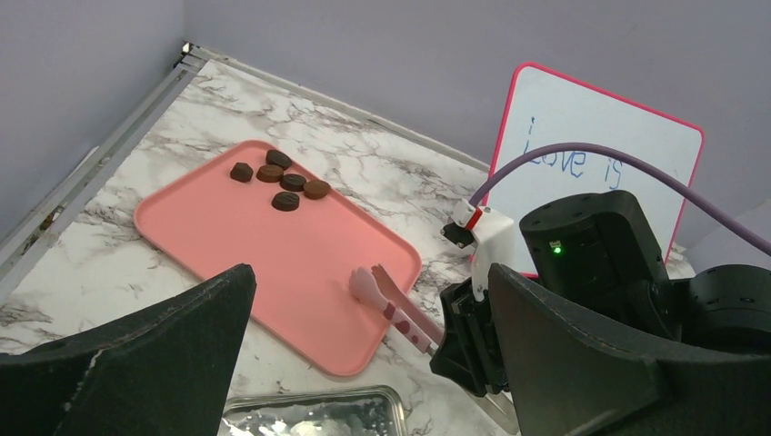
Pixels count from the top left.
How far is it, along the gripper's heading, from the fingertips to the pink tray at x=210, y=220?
Approx. 22.1cm

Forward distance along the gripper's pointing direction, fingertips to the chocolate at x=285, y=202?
Approx. 26.9cm

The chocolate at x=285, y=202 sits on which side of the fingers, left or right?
Left

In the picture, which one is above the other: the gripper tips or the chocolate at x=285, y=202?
The chocolate at x=285, y=202

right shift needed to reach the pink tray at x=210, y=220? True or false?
False

